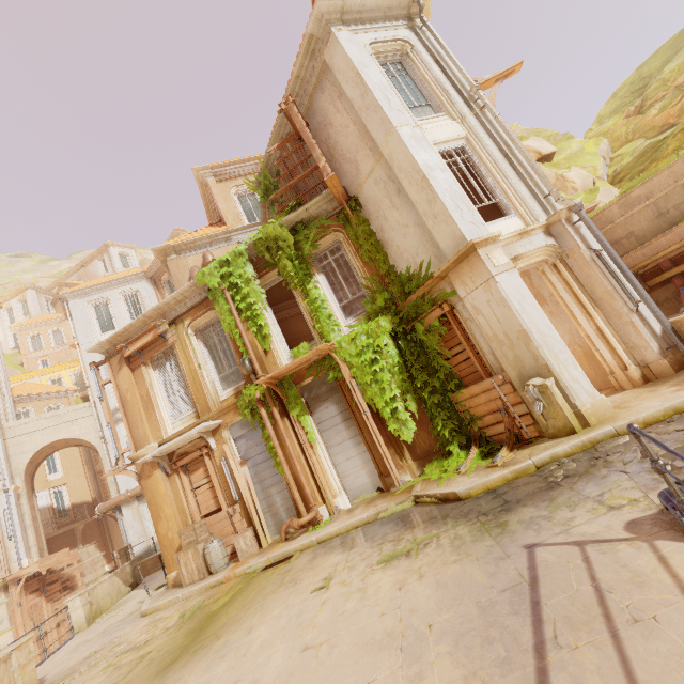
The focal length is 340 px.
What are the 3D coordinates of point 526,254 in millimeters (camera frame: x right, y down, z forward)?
(4620, -2183, 8570)

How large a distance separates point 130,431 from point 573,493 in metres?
13.5

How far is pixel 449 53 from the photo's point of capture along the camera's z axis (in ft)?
33.2

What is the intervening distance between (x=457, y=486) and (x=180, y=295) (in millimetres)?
10908

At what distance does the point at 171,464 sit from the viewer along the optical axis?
12.1 metres

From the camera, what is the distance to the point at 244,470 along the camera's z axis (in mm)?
11414

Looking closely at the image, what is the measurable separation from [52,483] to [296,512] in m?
30.9

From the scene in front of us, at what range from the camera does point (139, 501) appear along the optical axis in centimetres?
2281

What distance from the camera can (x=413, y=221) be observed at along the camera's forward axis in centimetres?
936

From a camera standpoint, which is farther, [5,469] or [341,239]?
[5,469]

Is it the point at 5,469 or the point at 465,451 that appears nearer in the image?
the point at 465,451

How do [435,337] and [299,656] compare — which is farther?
[435,337]

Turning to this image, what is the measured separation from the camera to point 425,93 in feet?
34.2

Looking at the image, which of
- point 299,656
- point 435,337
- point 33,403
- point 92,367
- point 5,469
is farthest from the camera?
point 33,403

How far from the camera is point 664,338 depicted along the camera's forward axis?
7.85m

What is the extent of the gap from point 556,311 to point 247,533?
11084 millimetres

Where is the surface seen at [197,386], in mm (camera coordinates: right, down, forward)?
(-5171, 1584, 12211)

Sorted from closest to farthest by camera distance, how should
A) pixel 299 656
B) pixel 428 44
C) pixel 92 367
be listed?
pixel 299 656
pixel 428 44
pixel 92 367

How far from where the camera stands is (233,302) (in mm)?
11633

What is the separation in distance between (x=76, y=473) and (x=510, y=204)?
39322 millimetres

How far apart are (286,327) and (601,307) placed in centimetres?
1390

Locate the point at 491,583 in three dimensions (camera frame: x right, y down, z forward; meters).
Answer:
(1.63, 2.63, 3.74)

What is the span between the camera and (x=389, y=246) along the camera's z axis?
33.5 ft
